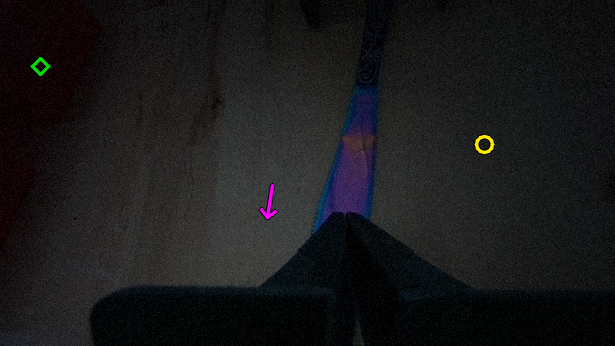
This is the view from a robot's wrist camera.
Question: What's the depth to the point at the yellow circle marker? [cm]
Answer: 10.1 centimeters

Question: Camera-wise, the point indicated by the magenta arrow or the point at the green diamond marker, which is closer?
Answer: the point indicated by the magenta arrow

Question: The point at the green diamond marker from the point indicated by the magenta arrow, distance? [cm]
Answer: 14.6 centimeters

